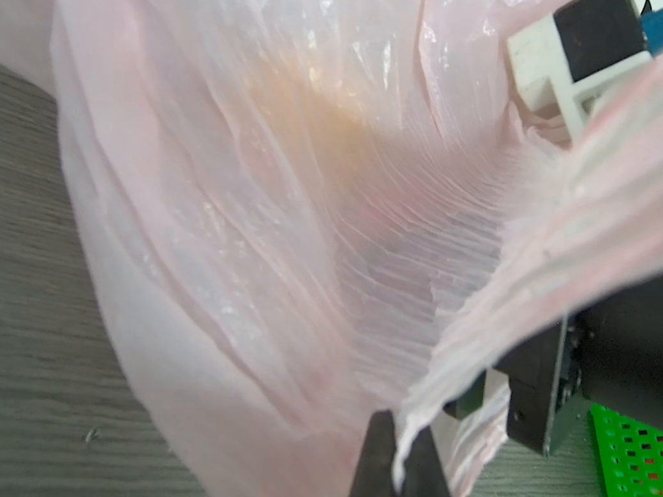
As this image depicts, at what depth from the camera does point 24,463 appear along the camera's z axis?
0.156 meters

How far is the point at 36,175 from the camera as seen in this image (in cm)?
18.0

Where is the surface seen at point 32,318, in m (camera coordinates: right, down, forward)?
(-0.103, 0.022, 0.168)

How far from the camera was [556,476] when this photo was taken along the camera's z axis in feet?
0.888

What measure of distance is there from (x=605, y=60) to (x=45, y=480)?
0.225 metres

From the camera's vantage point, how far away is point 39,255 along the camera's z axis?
174 millimetres

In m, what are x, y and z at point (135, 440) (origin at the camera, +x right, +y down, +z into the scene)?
(-0.068, 0.063, 0.172)

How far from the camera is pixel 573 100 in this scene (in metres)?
0.140

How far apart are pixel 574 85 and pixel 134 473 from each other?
0.202 m

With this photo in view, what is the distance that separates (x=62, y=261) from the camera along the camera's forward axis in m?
0.176

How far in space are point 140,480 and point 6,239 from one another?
3.68 inches

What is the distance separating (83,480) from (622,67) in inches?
8.71

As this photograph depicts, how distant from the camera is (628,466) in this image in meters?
0.267

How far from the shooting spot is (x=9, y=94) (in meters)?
0.182
